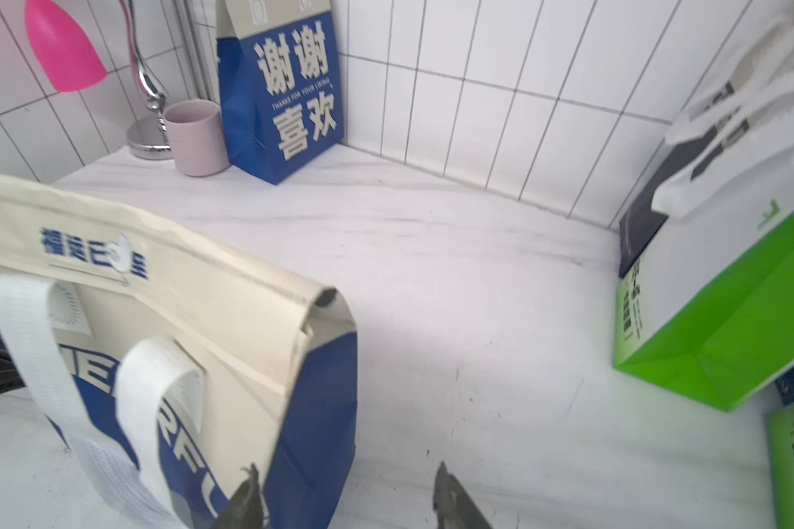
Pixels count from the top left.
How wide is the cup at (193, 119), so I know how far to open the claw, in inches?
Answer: About 3.5 in, judging by the image.
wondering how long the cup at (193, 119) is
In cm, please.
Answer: That's around 12.5 cm.
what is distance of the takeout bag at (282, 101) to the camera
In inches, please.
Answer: Looks like 21.7 in.
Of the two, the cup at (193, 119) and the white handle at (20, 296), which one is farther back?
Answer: Looks like the cup.
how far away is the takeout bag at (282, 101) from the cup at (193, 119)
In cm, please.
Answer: Approximately 18.3 cm.
